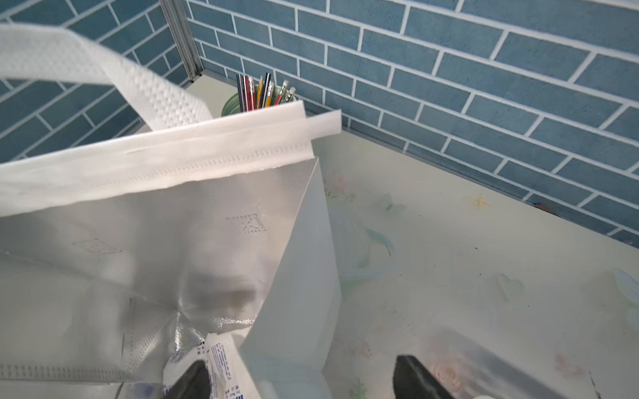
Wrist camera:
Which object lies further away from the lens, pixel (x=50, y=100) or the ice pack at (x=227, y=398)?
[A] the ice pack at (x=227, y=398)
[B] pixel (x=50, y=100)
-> [B] pixel (x=50, y=100)
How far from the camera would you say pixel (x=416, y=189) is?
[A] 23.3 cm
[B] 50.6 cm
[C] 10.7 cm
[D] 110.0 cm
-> [B] 50.6 cm
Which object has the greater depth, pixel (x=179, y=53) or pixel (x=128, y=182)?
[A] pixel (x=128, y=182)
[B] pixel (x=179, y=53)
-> [B] pixel (x=179, y=53)
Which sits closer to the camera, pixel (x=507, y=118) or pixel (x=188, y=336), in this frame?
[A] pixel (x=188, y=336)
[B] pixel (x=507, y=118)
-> [A] pixel (x=188, y=336)
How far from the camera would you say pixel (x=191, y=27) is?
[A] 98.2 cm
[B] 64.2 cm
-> [B] 64.2 cm
